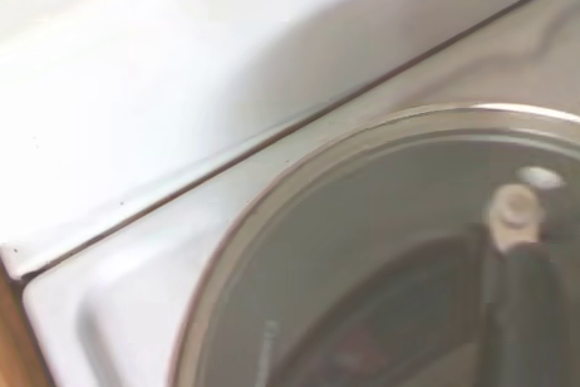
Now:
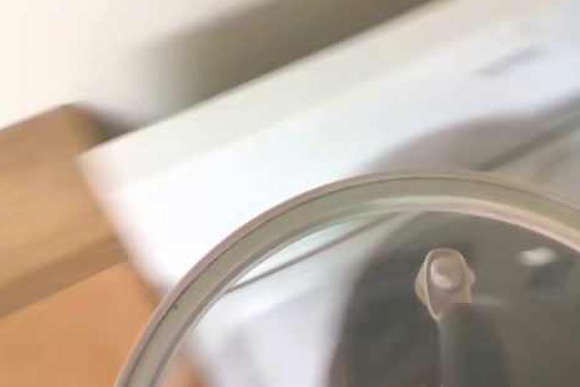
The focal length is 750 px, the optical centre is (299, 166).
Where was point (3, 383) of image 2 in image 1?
out of view
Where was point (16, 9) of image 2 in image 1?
out of view
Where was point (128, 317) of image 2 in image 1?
out of view
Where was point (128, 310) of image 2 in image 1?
out of view
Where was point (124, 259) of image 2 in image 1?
out of view
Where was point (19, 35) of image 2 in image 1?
out of view
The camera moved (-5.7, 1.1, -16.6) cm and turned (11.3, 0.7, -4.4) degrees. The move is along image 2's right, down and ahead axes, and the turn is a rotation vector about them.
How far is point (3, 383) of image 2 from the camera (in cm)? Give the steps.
Same point in image 1: out of view, so can't triangulate
Depth by eye ~ 43.2 cm
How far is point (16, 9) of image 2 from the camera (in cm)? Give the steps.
Same point in image 1: out of view, so can't triangulate
Depth by eye ~ 47.0 cm
